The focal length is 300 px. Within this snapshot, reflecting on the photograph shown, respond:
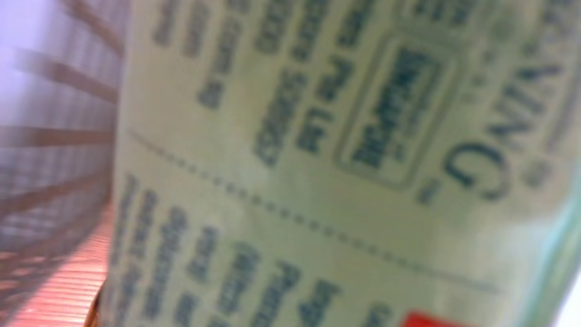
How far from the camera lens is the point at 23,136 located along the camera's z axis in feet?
1.023

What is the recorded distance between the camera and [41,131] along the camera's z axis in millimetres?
319

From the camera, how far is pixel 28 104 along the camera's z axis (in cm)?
30.9
